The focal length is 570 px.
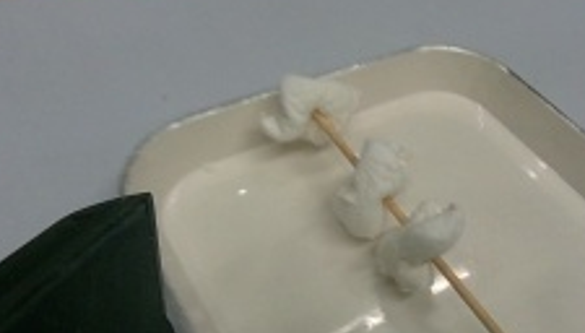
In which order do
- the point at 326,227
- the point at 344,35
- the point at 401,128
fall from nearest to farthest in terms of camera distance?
the point at 326,227, the point at 401,128, the point at 344,35

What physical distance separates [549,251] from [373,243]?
0.197 feet

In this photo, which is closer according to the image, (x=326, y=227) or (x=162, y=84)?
(x=326, y=227)

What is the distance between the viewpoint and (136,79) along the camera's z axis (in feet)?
0.779

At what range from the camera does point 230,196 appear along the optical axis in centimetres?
19.3

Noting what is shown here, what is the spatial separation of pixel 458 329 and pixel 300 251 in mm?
54

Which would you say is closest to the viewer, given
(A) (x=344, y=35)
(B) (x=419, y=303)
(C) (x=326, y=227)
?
(B) (x=419, y=303)

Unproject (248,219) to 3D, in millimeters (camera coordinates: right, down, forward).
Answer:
(-14, 17, 187)

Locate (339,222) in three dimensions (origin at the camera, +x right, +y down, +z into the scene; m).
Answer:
(0.016, 0.018, 0.185)

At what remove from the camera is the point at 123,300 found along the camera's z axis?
0.269ft

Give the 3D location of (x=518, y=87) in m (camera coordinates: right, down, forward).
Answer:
(0.091, -0.032, 0.218)

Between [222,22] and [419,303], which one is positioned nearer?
[419,303]

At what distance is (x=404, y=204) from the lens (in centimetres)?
19.1

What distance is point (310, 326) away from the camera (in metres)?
0.160

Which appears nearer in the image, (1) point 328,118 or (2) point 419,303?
(2) point 419,303

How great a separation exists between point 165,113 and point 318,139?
0.060m

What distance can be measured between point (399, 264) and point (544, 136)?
88mm

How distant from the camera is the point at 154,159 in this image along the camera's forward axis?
0.188m

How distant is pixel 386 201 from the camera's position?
18.0 cm

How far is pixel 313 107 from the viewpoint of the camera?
0.202 meters

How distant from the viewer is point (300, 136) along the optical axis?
204 mm

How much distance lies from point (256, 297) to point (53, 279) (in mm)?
102

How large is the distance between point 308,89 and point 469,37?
0.111 meters
